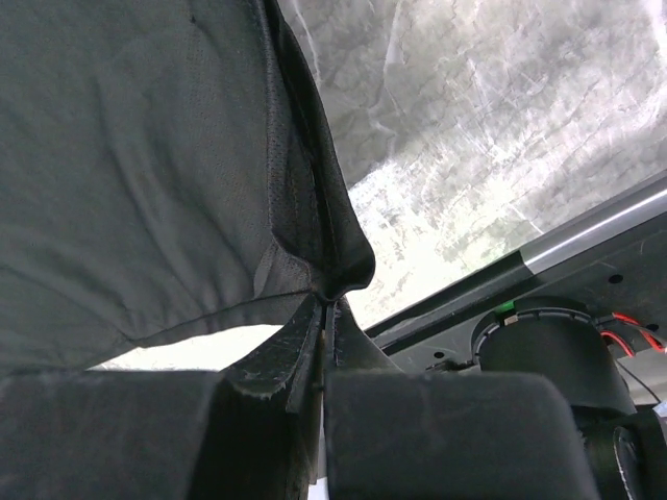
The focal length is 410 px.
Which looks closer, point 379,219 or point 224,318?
point 379,219

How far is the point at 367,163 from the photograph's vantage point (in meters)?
0.19

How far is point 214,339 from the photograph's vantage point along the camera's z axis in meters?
0.28

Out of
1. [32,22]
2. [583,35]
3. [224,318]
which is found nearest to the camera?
[583,35]

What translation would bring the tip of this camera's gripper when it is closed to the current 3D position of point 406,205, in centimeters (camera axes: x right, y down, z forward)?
(3.7, -3.9, 5.0)

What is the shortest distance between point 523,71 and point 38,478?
177 millimetres

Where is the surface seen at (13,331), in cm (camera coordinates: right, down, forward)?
(-25.0, 6.4, 30.8)

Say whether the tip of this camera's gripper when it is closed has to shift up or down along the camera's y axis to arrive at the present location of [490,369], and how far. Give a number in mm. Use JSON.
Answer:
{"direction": "down", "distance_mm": 41}

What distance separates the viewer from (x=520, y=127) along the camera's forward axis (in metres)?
0.17

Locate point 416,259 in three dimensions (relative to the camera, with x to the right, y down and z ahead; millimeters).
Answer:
(39, 6, 217)

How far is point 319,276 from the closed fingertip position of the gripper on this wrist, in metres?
0.01

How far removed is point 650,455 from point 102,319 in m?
0.31

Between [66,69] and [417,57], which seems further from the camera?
[66,69]

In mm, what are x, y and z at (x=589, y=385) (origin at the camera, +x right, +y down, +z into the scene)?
(101, 57, 166)

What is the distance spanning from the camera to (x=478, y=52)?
0.15 metres

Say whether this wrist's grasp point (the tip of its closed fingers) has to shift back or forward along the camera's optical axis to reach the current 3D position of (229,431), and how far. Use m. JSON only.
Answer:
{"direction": "back", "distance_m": 0.110}

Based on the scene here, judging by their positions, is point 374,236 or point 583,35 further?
point 374,236

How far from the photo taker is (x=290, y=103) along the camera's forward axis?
0.17 metres

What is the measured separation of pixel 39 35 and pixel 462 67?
18.2 centimetres

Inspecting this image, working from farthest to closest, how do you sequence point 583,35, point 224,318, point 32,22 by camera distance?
point 224,318 → point 32,22 → point 583,35

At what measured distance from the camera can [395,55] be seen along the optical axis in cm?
16.0

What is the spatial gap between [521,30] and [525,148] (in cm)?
4.6

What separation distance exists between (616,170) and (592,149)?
15 millimetres

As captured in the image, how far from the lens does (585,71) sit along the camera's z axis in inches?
6.00

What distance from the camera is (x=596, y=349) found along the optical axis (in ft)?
0.61

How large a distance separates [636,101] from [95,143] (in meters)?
0.24

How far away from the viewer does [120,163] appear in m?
0.21
